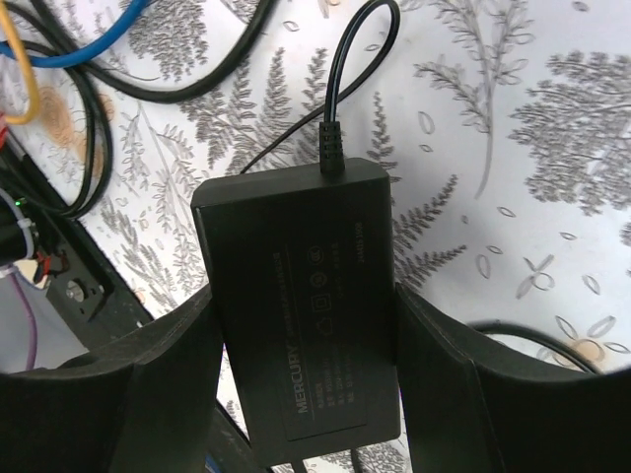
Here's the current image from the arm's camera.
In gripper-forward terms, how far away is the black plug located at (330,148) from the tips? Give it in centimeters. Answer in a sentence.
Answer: Depth-wise, along the approach, the black plug located at (330,148) lies in front of the fingers by 2 cm.
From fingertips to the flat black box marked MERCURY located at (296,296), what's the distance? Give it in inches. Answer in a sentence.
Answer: From the fingertips, the distance to the flat black box marked MERCURY located at (296,296) comes to 1 in.
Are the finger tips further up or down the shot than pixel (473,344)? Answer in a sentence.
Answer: In the shot, the finger tips appear further up.
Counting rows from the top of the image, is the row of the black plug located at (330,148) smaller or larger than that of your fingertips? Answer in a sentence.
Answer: The row number is smaller for the black plug located at (330,148).
